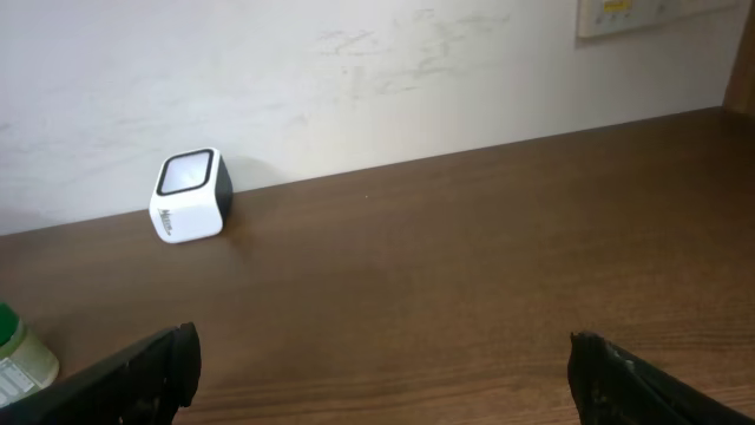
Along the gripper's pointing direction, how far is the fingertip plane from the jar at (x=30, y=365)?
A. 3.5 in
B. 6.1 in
B.
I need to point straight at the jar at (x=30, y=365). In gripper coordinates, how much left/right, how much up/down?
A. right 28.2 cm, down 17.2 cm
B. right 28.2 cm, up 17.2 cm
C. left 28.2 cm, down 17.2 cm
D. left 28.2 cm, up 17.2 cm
C.
